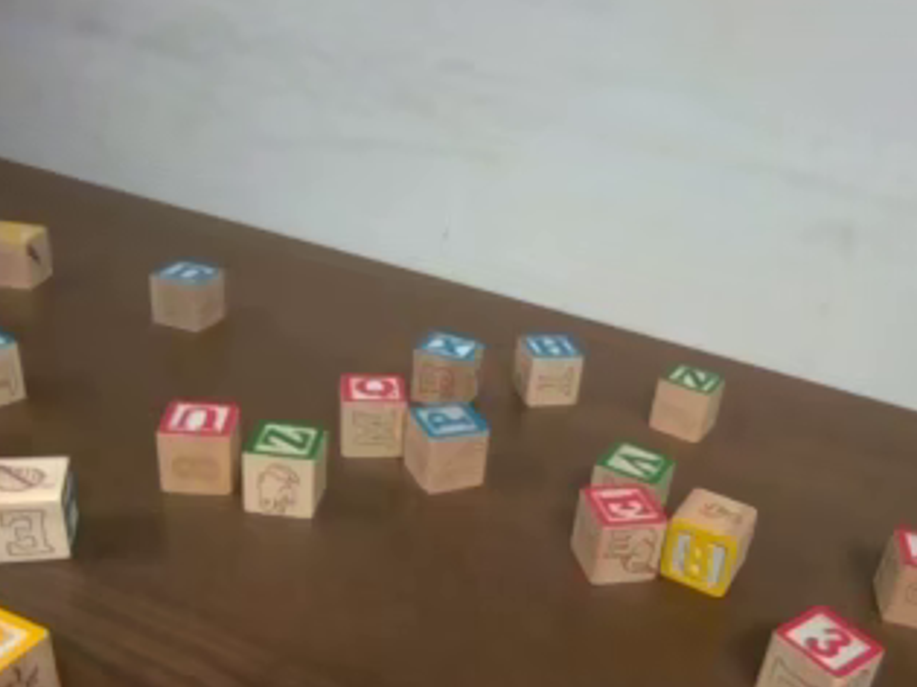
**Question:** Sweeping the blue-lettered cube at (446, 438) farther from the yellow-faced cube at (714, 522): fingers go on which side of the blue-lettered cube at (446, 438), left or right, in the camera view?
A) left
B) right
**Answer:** B

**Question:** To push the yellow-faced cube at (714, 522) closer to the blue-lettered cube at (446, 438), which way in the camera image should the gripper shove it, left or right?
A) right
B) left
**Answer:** B

